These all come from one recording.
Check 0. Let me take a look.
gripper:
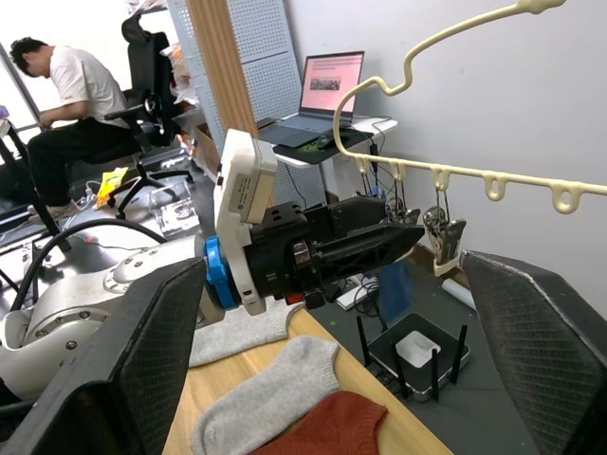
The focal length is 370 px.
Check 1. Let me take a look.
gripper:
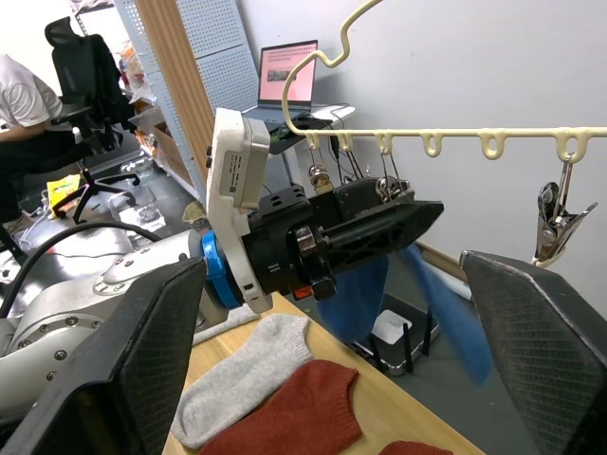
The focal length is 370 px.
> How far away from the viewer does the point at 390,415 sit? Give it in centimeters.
32.9 centimeters
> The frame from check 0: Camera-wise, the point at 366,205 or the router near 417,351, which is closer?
the point at 366,205
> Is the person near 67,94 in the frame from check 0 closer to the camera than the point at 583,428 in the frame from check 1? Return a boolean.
false
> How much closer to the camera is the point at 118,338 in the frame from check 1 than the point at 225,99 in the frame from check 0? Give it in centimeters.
36.4 centimeters
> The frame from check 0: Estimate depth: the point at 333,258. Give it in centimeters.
22.1 centimeters
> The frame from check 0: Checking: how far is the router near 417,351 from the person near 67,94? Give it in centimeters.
217.4 centimeters
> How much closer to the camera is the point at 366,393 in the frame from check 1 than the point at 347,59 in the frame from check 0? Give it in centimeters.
97.4 centimeters
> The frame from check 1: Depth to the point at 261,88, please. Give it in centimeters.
149.2 centimeters
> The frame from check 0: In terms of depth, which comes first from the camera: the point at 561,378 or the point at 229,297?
the point at 561,378
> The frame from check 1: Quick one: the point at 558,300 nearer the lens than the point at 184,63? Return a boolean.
true
